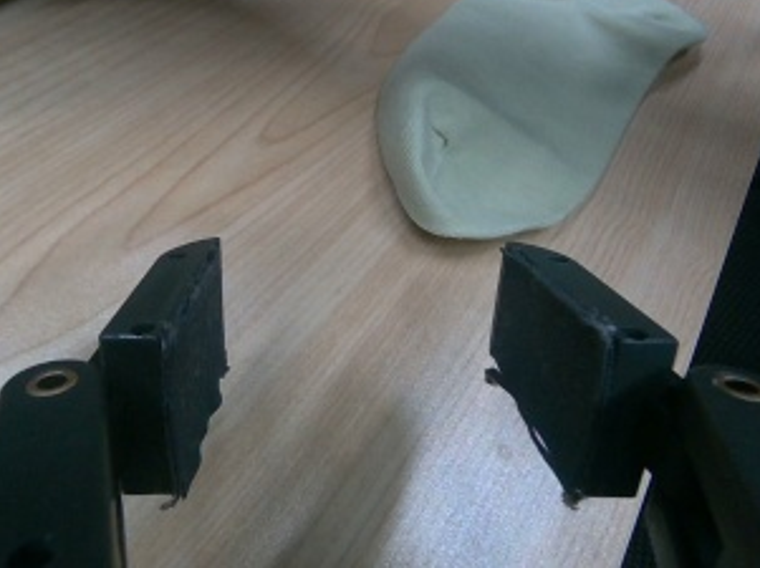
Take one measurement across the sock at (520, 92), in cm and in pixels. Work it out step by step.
True size ≈ 7.8 cm
Edges: (433, 27), (609, 159)
Size in the image = √((609 − 433)² + (159 − 27)²) = 220 px
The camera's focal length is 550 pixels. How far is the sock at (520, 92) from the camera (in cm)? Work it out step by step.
Distance from the camera = focal length × true size / size in the image = 550 × 7.8 / 220 = 19.5 cm
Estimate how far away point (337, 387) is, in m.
0.120
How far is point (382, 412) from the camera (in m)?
0.119
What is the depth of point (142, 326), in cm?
7.0
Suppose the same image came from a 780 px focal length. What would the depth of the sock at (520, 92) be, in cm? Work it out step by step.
Distance from the camera = focal length × true size / size in the image = 780 × 7.8 / 220 = 27.7 cm
